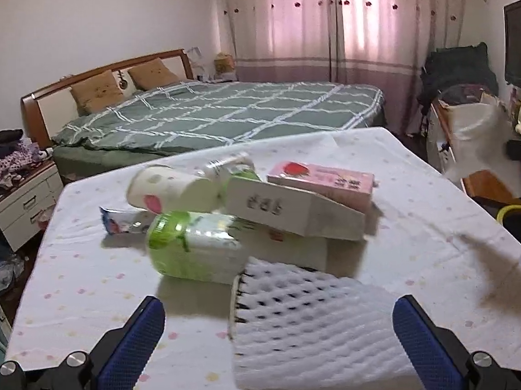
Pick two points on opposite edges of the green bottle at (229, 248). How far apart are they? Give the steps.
Real size ≈ 15.3 cm
Endpoints: (146, 240), (325, 259)
Size in the image = √((325 − 146)² + (259 − 240)²) = 180 px
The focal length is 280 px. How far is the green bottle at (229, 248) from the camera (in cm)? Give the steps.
Distance = focal length × real size ÷ size in the image = 280 × 15.3 ÷ 180 = 23.8 cm
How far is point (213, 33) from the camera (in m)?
2.972
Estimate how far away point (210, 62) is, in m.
3.134
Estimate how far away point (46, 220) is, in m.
1.373
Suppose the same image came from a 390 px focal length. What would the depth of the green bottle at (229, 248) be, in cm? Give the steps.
Distance = focal length × real size ÷ size in the image = 390 × 15.3 ÷ 180 = 33.1 cm
